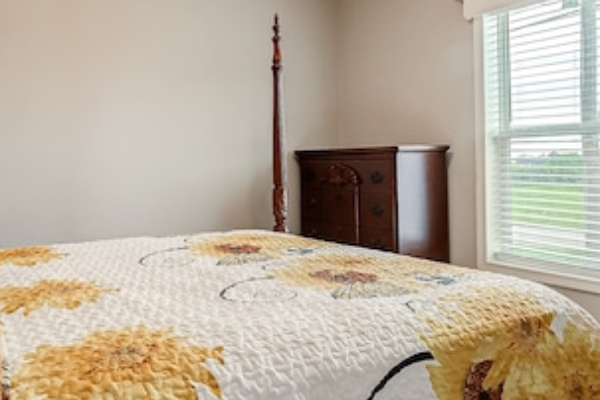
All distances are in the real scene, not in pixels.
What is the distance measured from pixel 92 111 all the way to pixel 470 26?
2206 millimetres

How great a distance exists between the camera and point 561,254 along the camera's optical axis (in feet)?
9.62

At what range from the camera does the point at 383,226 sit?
3145 mm

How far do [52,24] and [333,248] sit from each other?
78.3 inches

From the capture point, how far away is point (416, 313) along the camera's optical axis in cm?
120

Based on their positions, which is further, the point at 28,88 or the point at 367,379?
the point at 28,88

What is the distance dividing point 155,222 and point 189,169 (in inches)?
15.9

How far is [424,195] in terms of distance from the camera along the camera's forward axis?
3.22 metres

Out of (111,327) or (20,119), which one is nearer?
(111,327)

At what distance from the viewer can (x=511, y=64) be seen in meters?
3.06

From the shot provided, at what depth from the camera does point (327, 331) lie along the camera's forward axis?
3.46 feet

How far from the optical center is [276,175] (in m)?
2.80

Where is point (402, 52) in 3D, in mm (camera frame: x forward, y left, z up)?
(3534, -632, 964)

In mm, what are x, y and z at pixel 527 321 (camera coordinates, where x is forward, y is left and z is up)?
(1303, -479, -258)

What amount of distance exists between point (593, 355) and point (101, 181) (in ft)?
7.92

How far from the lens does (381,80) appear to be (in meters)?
3.69

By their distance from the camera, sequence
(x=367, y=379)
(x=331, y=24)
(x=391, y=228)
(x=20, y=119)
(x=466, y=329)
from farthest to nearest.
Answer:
1. (x=331, y=24)
2. (x=391, y=228)
3. (x=20, y=119)
4. (x=466, y=329)
5. (x=367, y=379)

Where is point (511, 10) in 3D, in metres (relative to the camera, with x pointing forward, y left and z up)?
(3.02, -1.09, 1.02)

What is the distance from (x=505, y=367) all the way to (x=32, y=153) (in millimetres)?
2442

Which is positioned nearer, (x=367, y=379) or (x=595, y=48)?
(x=367, y=379)

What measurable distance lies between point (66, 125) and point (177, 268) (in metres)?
1.62

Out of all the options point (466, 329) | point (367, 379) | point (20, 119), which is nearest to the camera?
point (367, 379)

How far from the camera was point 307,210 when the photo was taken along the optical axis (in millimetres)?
3646
